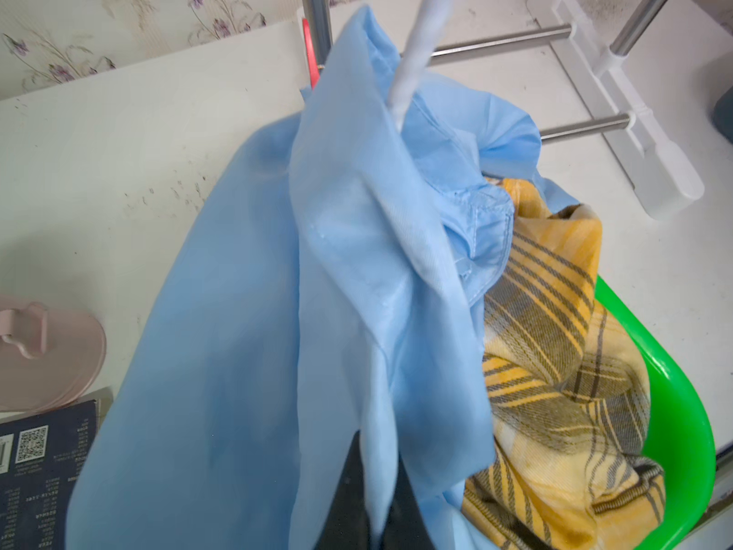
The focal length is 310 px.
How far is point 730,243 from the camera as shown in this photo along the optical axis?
13.72 inches

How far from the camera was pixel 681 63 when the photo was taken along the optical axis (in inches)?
17.37

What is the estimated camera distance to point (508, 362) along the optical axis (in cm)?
17.8

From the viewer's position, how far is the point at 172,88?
0.436m

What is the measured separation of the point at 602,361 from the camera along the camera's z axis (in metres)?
0.211

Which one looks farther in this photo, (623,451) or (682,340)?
(682,340)

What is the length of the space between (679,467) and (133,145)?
61.3 centimetres

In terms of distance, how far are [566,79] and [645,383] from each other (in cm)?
41.1

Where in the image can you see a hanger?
(408, 63)

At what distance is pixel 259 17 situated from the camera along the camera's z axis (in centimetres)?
48.8

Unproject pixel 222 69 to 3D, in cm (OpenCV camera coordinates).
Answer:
(-20.7, -27.8, 44.8)

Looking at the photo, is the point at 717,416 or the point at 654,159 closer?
the point at 717,416

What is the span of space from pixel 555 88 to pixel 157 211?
1.807 ft

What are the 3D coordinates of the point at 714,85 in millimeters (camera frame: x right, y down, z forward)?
(500, -254, 426)

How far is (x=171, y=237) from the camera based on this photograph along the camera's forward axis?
36.4cm

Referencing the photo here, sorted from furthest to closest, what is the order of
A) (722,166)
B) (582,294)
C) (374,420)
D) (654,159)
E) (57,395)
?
(722,166) → (654,159) → (57,395) → (582,294) → (374,420)

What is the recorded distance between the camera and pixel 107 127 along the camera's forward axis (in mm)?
416

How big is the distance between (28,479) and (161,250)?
0.218m
